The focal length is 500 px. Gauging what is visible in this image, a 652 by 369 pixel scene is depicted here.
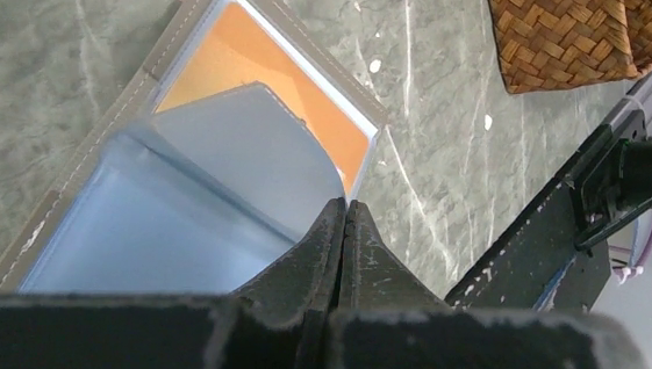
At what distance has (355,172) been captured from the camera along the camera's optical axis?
228 millimetres

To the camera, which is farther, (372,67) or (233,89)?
(372,67)

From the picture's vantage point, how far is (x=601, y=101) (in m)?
0.45

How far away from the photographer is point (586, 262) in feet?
1.34

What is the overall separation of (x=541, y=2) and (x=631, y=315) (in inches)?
14.89

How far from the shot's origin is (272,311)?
7.4 centimetres

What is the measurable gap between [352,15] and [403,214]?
0.329 feet

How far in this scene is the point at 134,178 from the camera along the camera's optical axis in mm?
164

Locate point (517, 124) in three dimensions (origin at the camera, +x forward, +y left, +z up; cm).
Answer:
(33.3, -13.2, 4.1)

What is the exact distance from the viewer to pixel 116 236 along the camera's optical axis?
0.530ft

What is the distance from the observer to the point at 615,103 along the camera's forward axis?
469 mm

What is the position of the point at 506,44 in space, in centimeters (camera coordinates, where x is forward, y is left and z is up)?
(30.3, -11.4, 8.8)

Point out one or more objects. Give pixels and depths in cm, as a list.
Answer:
- card holder [158,219]: 16.9 cm
- orange card [327,108]: 21.6 cm

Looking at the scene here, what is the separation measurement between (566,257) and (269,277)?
14.25 inches

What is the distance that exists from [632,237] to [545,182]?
0.21m

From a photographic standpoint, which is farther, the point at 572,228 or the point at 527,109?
the point at 572,228

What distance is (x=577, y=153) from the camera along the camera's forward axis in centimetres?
41.6

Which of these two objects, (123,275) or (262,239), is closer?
(123,275)
